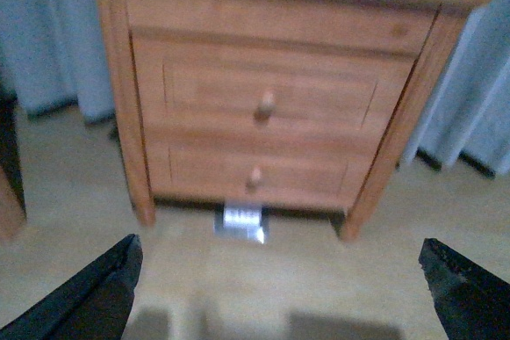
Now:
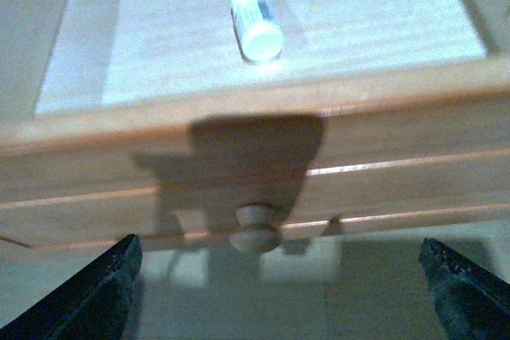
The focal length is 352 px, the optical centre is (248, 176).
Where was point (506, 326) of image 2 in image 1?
on the gripper
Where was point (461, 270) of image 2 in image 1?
on the gripper
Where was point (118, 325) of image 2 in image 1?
on the gripper
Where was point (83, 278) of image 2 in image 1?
on the gripper
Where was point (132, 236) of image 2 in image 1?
on the gripper
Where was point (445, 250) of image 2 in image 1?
on the gripper
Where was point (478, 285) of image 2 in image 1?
on the gripper
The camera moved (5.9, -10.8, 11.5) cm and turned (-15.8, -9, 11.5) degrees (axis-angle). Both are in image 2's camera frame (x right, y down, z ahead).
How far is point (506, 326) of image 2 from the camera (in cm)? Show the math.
In image 1: it moves with the camera, so can't triangulate
Depth ≈ 7.2 cm
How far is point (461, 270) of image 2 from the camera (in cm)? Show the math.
In image 1: it moves with the camera, so can't triangulate
Depth ≈ 8.5 cm
